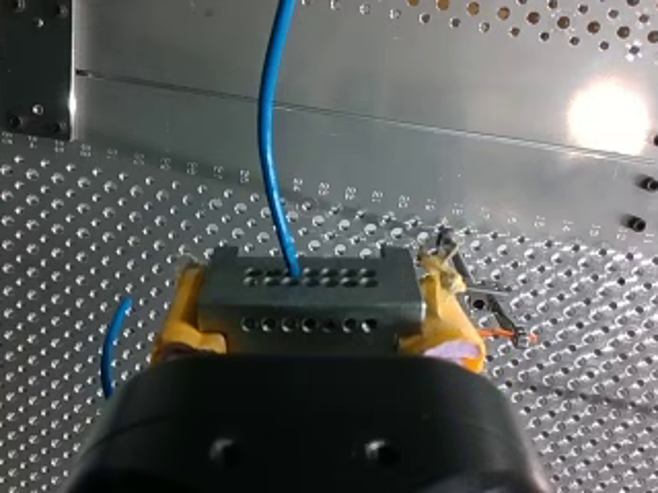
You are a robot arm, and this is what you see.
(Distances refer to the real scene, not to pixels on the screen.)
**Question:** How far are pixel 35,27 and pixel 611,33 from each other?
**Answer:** 390 millimetres

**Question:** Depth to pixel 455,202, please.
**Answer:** 457 millimetres

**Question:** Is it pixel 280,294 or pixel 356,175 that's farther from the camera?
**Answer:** Pixel 356,175

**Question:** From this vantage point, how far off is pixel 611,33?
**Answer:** 415 millimetres

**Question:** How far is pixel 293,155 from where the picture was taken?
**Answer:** 451 millimetres

